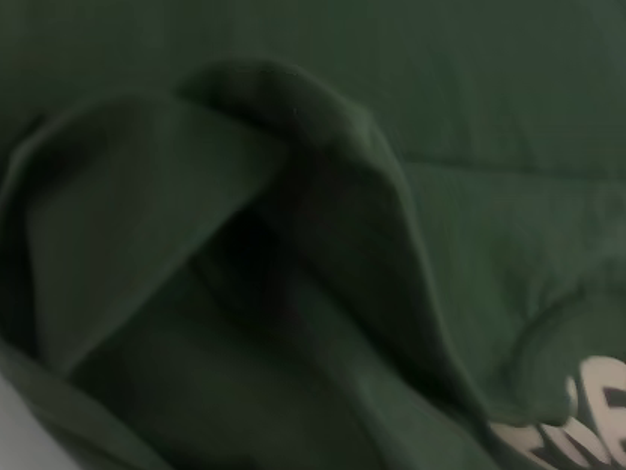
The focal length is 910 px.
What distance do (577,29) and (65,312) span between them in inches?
14.70

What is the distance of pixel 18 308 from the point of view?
0.233 meters

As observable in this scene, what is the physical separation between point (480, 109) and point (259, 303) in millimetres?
188

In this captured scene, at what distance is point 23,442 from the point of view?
0.736 feet

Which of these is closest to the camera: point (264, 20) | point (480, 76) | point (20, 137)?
point (20, 137)

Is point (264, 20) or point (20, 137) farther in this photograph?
point (264, 20)

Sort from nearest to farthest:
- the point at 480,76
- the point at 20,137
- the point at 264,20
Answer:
the point at 20,137 → the point at 264,20 → the point at 480,76

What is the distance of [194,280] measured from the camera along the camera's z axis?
26.2 cm

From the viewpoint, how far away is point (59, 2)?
0.277m

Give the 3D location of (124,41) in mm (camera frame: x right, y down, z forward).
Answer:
(-60, -61, 288)

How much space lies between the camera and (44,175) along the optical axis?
23.5cm

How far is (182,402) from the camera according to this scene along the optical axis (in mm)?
244

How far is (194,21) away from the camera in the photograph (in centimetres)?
31.2

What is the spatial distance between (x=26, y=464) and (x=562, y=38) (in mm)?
372

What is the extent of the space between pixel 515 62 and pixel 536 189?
72 mm

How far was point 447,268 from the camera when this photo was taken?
0.356 meters

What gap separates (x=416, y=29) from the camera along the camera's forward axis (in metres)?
0.401

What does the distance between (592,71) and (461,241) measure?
0.184m

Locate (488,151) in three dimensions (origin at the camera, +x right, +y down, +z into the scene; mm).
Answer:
(77, -37, 404)

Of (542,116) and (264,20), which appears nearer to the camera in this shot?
(264,20)

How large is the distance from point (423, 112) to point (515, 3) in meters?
0.124

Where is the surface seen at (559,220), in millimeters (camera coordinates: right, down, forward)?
(110, -7, 414)
